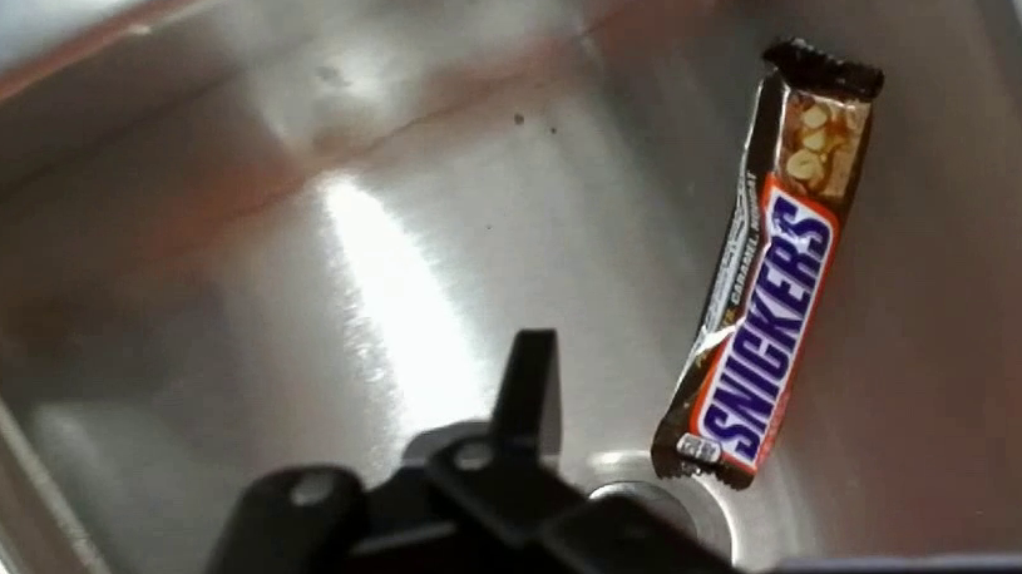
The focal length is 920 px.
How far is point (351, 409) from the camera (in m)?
0.291
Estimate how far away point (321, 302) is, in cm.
28.3
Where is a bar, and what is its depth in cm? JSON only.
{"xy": [776, 278], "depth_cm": 24.6}
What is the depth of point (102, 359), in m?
0.292
